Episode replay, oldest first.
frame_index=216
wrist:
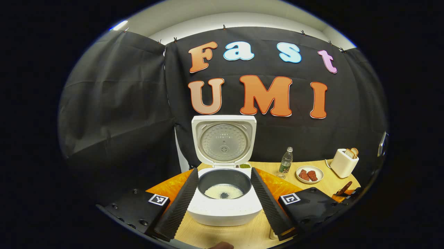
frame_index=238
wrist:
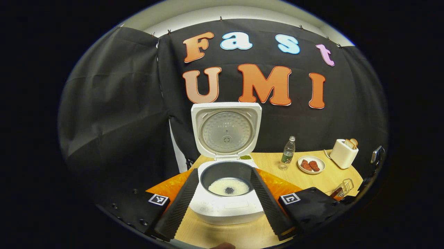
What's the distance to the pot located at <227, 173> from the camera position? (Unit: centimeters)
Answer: 44.8
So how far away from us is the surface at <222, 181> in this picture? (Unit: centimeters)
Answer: 42.5
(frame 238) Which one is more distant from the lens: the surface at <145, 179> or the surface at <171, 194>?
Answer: surface at <145, 179>
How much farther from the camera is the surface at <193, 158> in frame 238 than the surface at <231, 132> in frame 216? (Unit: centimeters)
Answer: 75.3
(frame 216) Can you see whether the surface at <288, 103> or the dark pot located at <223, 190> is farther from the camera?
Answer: surface at <288, 103>
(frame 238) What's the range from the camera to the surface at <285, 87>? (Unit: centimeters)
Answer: 60.0
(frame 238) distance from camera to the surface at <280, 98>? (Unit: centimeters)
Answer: 63.9
